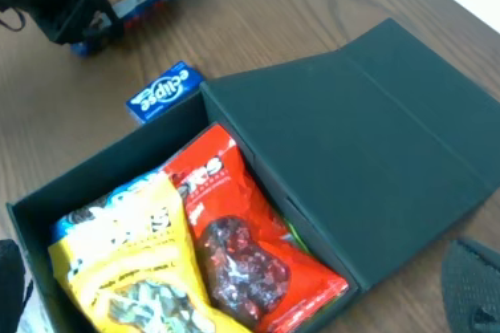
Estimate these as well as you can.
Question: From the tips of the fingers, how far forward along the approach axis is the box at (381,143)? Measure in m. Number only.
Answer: 0.264

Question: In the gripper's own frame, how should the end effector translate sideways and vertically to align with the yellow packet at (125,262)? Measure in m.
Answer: 0.072 left, 0.151 down

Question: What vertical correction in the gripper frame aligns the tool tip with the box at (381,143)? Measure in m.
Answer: 0.109 down

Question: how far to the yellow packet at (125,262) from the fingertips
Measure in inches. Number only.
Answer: 9.2

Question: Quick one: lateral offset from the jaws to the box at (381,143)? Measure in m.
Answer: 0.135 right

